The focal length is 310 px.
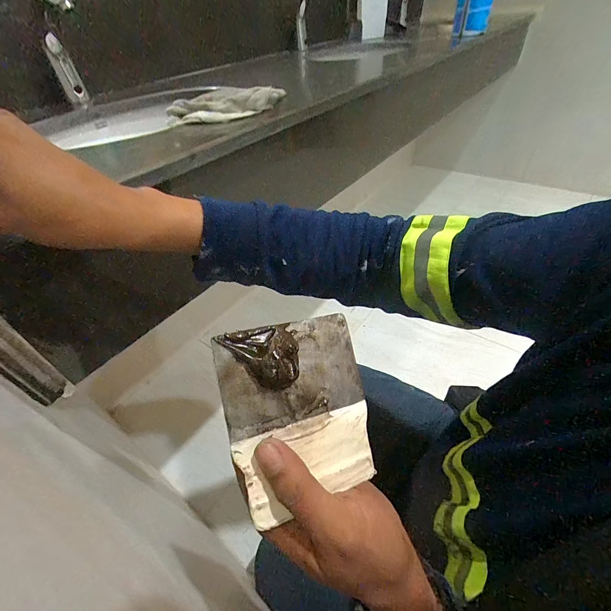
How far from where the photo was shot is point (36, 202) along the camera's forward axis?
0.20 metres

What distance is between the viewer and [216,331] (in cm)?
120.7

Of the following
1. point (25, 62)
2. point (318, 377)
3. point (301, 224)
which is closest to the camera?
point (318, 377)

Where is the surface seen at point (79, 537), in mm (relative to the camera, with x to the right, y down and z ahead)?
(-134, 138, 182)

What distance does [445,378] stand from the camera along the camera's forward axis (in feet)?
3.38

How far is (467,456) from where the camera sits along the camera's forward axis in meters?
0.30

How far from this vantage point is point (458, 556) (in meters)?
0.29

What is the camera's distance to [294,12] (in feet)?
3.02

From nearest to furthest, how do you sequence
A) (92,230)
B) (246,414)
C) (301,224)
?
(246,414), (92,230), (301,224)

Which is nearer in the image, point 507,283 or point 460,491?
point 507,283

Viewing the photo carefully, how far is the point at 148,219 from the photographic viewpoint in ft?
0.76

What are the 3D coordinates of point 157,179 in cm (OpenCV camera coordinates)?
(-17.2, -14.6, 35.7)

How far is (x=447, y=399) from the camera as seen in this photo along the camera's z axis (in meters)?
0.63

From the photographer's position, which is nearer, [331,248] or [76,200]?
[76,200]

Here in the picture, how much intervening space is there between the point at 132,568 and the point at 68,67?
86.3cm

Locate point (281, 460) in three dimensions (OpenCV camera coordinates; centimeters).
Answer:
(-1.3, 8.2, 16.2)

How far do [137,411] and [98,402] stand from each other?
152mm

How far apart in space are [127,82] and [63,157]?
728 millimetres

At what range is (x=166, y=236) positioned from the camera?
9.54 inches

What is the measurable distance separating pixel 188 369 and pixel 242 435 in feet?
3.68

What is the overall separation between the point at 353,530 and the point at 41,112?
34.92 inches

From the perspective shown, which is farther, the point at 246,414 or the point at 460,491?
the point at 460,491

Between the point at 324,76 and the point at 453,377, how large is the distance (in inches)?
43.80
